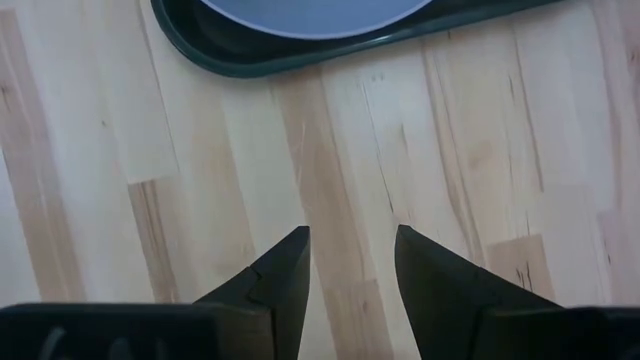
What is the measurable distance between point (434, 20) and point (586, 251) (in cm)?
21.0

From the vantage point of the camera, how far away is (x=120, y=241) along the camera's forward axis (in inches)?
9.91

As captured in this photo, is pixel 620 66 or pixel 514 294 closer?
pixel 514 294

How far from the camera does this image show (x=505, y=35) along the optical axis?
24.1 centimetres

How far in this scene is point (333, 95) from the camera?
0.245 meters

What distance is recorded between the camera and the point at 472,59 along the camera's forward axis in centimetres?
24.2

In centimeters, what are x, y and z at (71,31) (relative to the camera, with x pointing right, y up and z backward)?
(-19.2, 11.6, -24.6)

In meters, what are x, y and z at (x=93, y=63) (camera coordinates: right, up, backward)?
(-0.175, 0.091, -0.247)

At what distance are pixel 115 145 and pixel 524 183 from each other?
316 millimetres

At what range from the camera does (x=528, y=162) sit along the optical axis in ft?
0.803

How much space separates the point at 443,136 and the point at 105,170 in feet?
0.859

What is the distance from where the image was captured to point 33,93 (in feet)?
0.815

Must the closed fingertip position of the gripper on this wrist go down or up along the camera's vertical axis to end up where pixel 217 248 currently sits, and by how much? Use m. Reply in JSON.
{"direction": "down", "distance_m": 0.033}

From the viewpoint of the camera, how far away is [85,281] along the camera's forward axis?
253 mm

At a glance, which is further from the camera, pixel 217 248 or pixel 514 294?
pixel 217 248

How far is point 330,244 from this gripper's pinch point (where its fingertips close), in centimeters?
14.3

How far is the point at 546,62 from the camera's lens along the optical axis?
0.792 ft

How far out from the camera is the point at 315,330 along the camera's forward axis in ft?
0.827

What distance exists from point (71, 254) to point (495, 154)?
0.339m

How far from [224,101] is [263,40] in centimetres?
5.4

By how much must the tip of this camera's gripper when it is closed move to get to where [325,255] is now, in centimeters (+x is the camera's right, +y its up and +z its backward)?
(-0.7, -3.8, -14.0)

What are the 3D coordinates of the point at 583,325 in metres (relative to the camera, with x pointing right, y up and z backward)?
(0.031, -0.017, -0.038)

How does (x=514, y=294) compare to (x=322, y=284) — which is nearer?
(x=514, y=294)

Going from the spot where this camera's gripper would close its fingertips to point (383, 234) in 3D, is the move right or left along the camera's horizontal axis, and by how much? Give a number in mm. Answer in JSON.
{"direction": "right", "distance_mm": 37}

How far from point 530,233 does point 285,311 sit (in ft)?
0.811
